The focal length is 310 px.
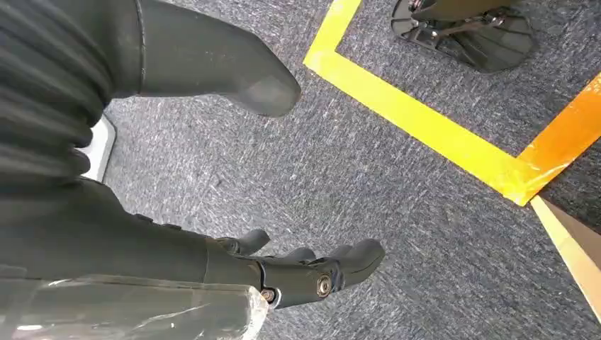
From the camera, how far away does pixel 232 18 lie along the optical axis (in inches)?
33.06

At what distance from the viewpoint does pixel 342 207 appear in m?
0.693

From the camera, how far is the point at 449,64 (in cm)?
55.4

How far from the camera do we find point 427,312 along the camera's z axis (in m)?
0.607

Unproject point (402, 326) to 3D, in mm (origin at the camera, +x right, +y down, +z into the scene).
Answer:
(213, 322, 637)

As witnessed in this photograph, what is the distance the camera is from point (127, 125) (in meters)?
1.165

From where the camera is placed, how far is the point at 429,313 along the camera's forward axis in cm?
60.5

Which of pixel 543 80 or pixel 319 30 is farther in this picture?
pixel 319 30

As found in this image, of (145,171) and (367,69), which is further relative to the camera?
(145,171)

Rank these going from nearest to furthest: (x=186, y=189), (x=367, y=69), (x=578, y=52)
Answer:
1. (x=578, y=52)
2. (x=367, y=69)
3. (x=186, y=189)

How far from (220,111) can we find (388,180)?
519mm

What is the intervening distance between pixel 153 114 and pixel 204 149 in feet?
0.952

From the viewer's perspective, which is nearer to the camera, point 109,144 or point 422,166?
point 422,166

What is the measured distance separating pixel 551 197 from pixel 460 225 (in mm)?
144

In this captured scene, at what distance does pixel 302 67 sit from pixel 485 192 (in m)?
0.469

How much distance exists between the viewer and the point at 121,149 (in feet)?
3.931

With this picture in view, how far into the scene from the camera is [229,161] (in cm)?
87.8

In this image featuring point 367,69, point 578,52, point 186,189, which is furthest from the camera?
point 186,189

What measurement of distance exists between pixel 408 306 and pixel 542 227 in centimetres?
28.7

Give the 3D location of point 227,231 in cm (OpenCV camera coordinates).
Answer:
(-21.5, 17.6, 90.0)

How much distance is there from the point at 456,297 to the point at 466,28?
1.573 feet

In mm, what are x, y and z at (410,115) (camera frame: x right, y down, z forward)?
(214, -110, 598)

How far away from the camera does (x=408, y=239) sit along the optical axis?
0.618m
